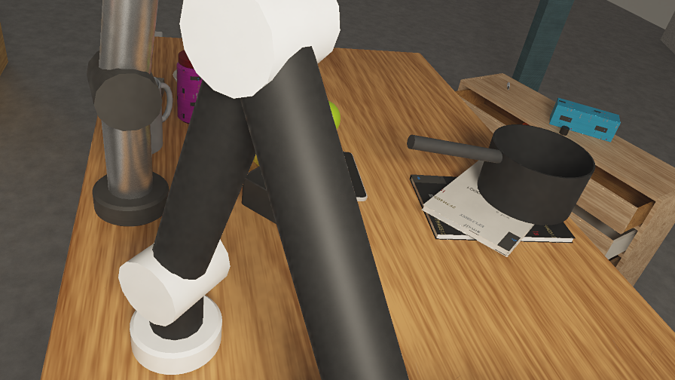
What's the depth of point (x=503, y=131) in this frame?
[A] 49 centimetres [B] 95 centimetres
[B] 95 centimetres

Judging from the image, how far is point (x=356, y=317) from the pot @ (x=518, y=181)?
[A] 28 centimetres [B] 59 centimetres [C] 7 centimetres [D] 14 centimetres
[B] 59 centimetres

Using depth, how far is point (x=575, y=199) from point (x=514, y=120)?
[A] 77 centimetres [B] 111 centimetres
[B] 111 centimetres

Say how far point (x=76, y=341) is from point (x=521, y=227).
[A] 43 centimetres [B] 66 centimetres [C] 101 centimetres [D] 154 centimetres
[B] 66 centimetres

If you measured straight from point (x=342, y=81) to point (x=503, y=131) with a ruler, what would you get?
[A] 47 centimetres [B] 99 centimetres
[A] 47 centimetres

